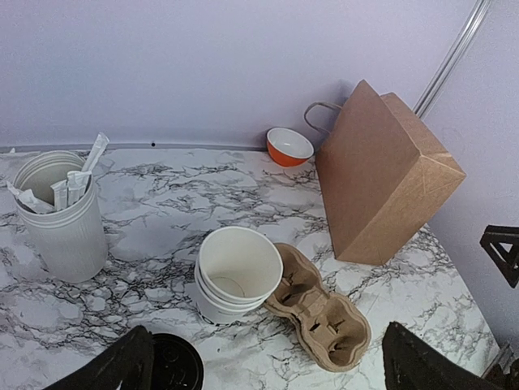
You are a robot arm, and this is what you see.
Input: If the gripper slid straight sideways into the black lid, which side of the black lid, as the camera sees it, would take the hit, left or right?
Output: right
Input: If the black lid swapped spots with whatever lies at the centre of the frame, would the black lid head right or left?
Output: right
